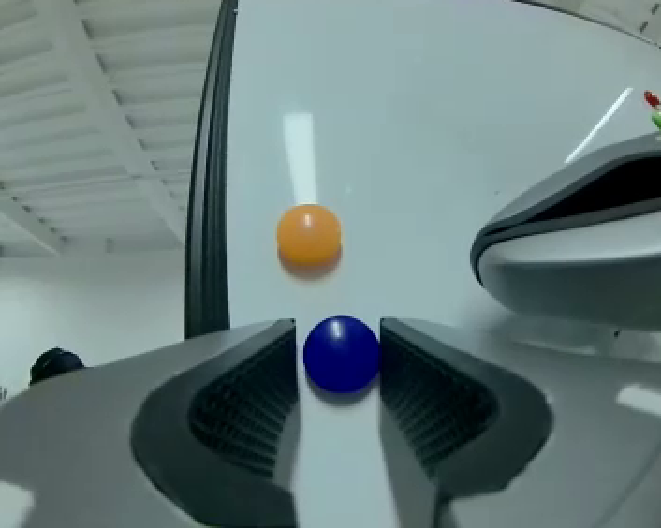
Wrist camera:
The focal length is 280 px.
What's the distance from my viewpoint to the spot at pixel (161, 334) (cm)? Leave out the unit.

286

What's the depth to the spot at pixel (330, 132) (cm)? Leave out the unit.

14

Please report the distance between the lens and the spot at pixel (176, 122). Answer in cm. Leave out the unit.

162

Looking at this photo, what's the depth of the spot at pixel (148, 190) (cm)? Leave out the unit.

206

The spot at pixel (437, 64) — depth (cm)? Leave out the unit.

16

Roughly how far is the spot at pixel (437, 64) from the spot at pixel (161, 334) in the actual scene (cm)? Leave out the unit.

340

